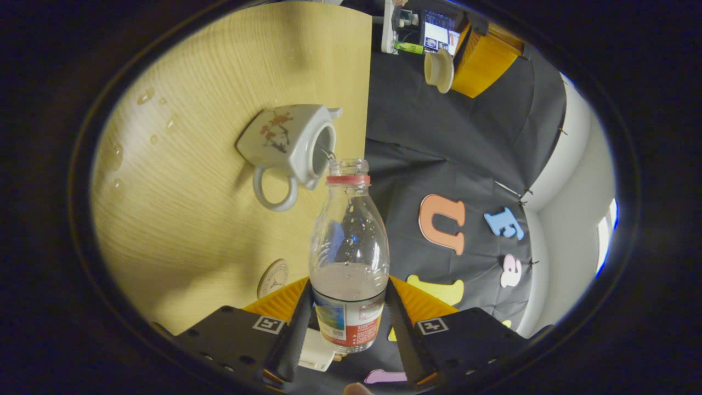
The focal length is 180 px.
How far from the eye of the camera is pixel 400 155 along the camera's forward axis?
3.485ft

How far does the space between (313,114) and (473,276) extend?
0.96 metres

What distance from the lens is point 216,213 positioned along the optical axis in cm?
14.8

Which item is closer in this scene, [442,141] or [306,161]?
[306,161]

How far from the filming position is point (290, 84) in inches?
6.88

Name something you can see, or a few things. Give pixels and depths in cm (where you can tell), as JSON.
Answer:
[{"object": "open teapot", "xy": [285, 145], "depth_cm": 13.6}, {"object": "water bottle", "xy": [349, 252]}, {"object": "bench", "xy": [192, 230]}, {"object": "lid", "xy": [439, 70]}]

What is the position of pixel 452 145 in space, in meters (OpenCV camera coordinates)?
(0.659, -0.423, 0.974)

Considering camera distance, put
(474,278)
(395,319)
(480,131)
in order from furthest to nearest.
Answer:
1. (480,131)
2. (474,278)
3. (395,319)

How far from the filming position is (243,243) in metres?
0.21

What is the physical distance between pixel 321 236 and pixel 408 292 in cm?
7.7

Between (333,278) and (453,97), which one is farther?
(453,97)

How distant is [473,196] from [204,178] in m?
1.25

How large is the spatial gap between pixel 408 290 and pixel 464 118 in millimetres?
1116

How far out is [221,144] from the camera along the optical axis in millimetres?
125

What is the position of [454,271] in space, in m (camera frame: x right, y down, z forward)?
(0.474, 0.369, 0.658)

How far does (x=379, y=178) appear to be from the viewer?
0.92 meters

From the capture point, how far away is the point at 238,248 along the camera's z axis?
0.644 feet

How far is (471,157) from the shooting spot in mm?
991
